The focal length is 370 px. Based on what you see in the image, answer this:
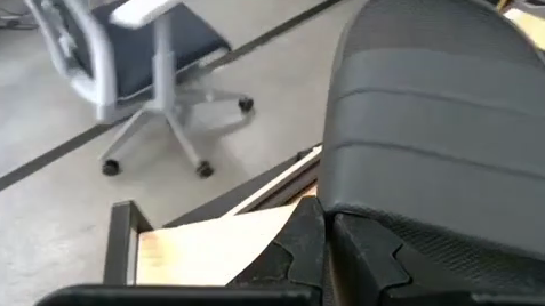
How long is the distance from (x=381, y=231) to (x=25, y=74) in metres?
2.30

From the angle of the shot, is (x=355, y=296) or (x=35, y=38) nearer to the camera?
(x=355, y=296)

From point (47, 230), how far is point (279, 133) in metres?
0.94

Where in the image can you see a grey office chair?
(133,50)

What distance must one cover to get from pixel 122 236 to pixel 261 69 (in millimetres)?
1700

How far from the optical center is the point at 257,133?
157.1 cm

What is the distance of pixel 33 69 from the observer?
77.11 inches

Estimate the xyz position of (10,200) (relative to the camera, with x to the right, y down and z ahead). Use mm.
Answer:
(-1001, 182, 1430)

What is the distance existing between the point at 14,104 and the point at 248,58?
1150 millimetres

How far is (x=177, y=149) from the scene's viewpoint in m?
1.54

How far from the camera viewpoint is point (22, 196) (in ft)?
4.71

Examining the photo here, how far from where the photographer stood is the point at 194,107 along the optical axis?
1.69 meters

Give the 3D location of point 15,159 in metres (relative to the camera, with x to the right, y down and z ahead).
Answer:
(-1.077, 0.027, 1.566)

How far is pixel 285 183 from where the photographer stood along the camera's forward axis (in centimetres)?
38.9

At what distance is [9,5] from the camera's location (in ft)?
7.46

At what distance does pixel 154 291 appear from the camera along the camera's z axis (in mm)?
36

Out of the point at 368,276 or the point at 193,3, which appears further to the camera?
the point at 193,3

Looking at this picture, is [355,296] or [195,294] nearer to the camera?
[195,294]
